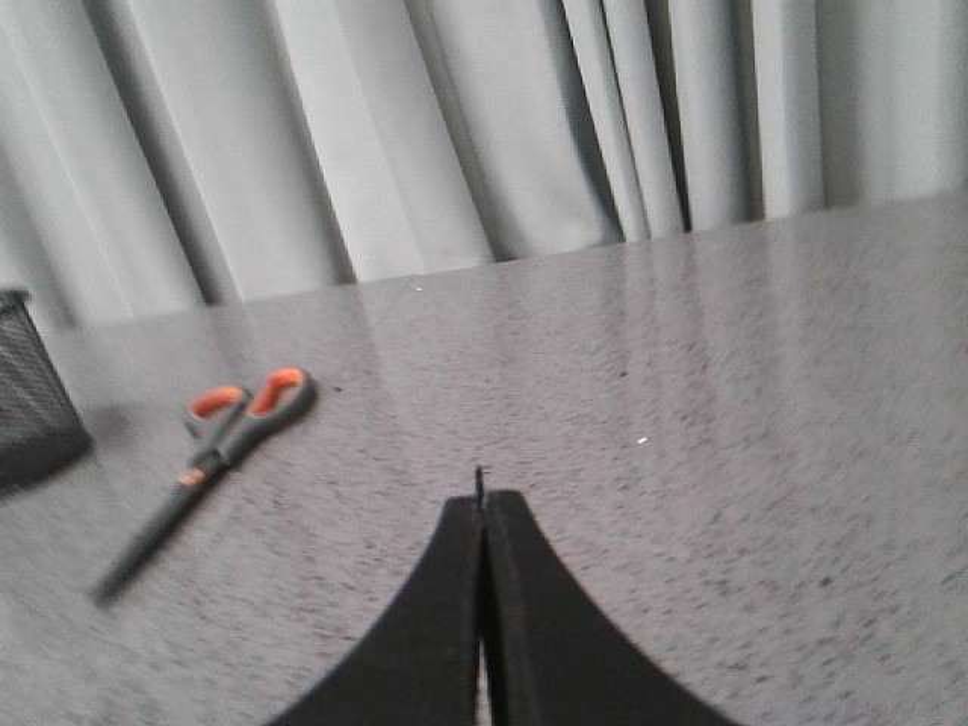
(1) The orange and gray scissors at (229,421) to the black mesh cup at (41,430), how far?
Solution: 112 mm
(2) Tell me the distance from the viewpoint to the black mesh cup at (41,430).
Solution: 428 mm
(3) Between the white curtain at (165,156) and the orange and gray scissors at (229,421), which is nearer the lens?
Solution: The orange and gray scissors
